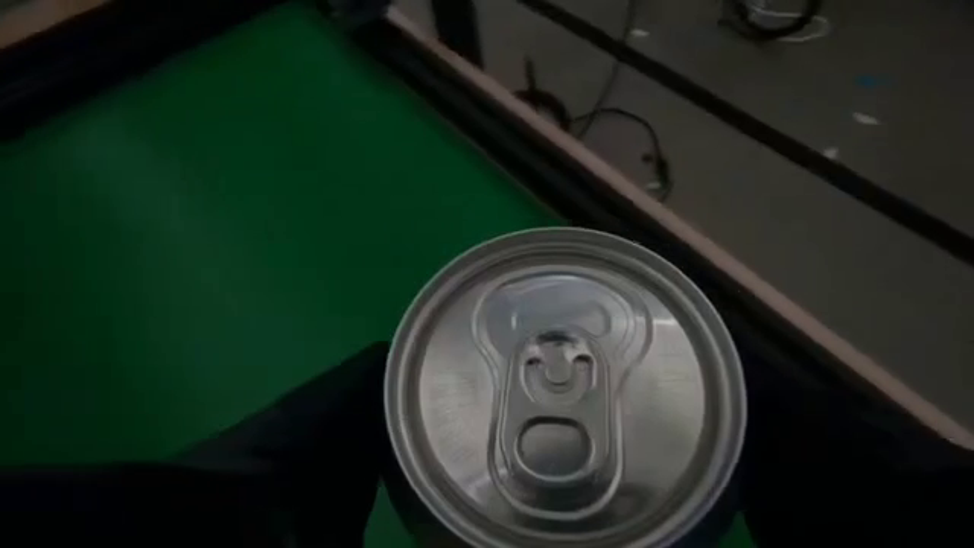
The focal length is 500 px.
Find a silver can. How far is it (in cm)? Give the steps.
Pixel: (566, 410)
Edges: (385, 389), (743, 386)
Apparent span = √((743 - 385)² + (389 - 386)²) = 358 px
Real span ≈ 5.6 cm
Distance from the camera = focal length · real span / apparent span = 500 · 5.6 / 358 = 7.8 cm
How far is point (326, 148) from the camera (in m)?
0.294
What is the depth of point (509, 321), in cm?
8.5
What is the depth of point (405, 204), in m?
0.264
